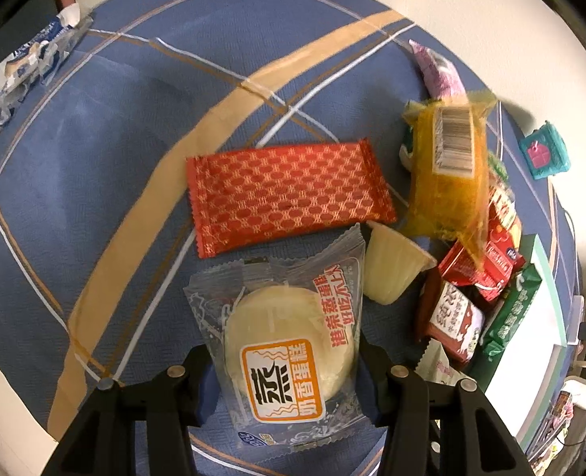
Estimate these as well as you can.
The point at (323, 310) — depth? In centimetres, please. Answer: 8.5 centimetres.
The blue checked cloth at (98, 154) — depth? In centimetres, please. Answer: 12.3 centimetres.
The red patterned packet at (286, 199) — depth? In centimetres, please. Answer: 13.6 centimetres.
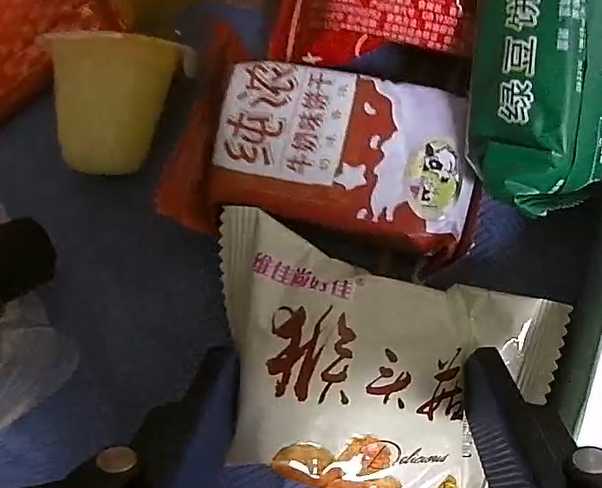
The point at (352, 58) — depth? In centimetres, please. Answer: 13.4 centimetres.
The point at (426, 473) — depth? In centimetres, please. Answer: 11.5 centimetres.
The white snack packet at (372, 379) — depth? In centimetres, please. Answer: 11.4 centimetres.
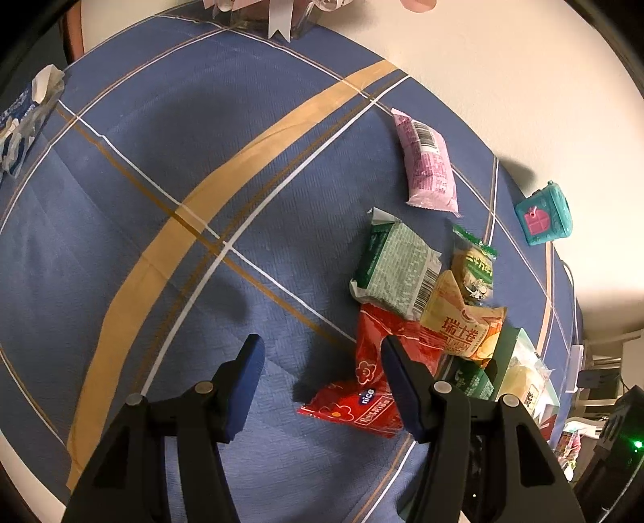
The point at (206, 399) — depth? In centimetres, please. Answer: 6.1 centimetres.
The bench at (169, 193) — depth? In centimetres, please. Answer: 13.8 centimetres.
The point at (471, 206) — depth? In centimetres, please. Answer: 23.7 centimetres.
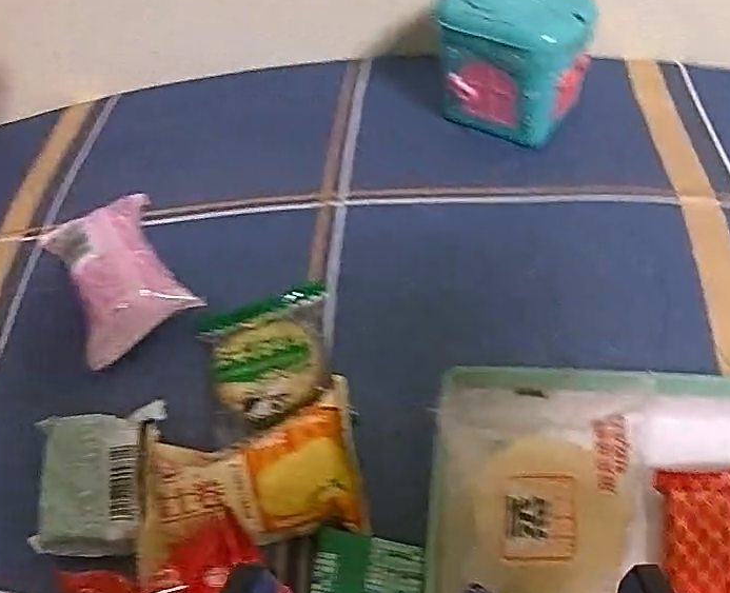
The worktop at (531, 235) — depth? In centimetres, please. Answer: 33.8 centimetres.
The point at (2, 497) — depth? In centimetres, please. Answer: 28.2 centimetres.
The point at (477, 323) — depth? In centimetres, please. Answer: 30.7 centimetres.
